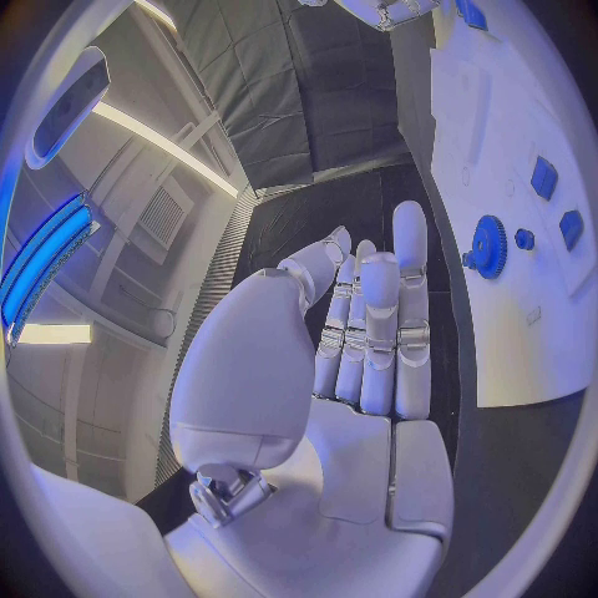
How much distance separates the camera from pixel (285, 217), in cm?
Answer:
Pixel (285, 217) sits about 111cm away.
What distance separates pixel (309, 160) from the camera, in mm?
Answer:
Pixel (309, 160) sits about 1023mm away.
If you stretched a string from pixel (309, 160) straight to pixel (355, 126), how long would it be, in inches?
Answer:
It's about 14in.
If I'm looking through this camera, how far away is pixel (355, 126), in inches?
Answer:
I'd estimate 32in.
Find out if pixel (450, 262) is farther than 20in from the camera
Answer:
No
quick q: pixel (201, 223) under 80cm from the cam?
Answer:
No
